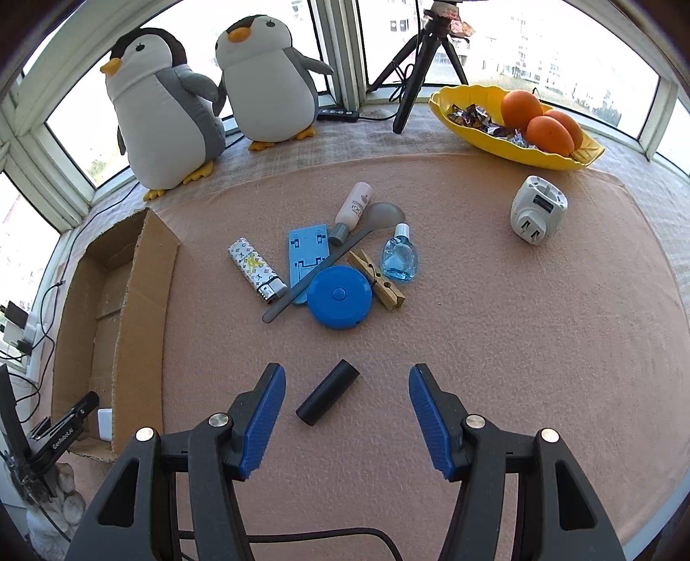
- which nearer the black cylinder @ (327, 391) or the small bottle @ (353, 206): black cylinder
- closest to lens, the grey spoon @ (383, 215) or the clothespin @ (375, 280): clothespin
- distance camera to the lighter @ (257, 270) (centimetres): 23.0
